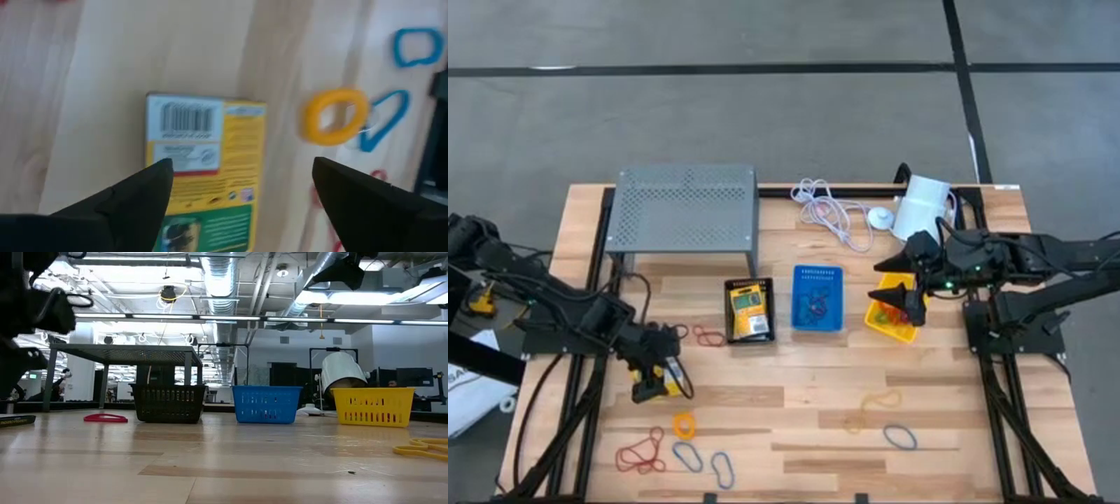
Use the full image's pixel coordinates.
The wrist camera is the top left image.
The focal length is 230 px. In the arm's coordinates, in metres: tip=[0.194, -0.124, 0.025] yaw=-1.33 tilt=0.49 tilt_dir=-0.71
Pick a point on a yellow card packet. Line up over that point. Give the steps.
Yellow card packet: pixel (204, 168)
Spot straight below the gripper: (225, 157)
Error right in the image ~ -0.014 m
Error up in the image ~ -0.005 m
Image right, in the arm's axes = (cos(yaw), sin(yaw)) = (cos(-1.33), sin(-1.33)) = (0.238, -0.971)
Image up, in the arm's axes = (-sin(yaw), cos(yaw)) = (0.971, 0.238)
Move = error right * image right + error up * image up = -0.014 * (0.238, -0.971) + (-0.005) * (0.971, 0.238) = (-0.008, 0.012) m
New position = tip + move = (0.194, -0.124) + (-0.008, 0.012) = (0.186, -0.112) m
Distance to move = sqrt((-0.008)**2 + 0.012**2) = 0.014 m
Already lined up (within 0.02 m)? 0.014 < 0.02, so yes
